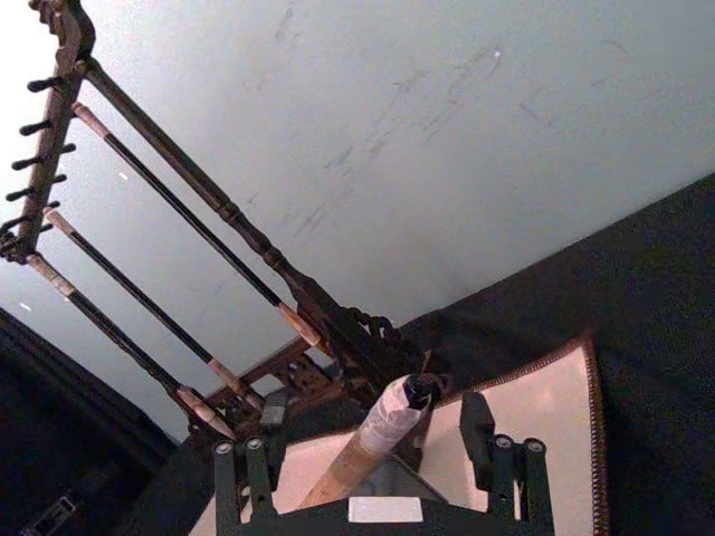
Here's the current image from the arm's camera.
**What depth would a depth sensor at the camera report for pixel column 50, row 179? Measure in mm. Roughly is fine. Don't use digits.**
three hundred forty-nine millimetres

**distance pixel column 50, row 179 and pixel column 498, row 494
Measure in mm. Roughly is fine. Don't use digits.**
three hundred eighty-seven millimetres

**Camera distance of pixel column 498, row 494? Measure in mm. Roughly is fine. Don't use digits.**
one hundred twenty-three millimetres

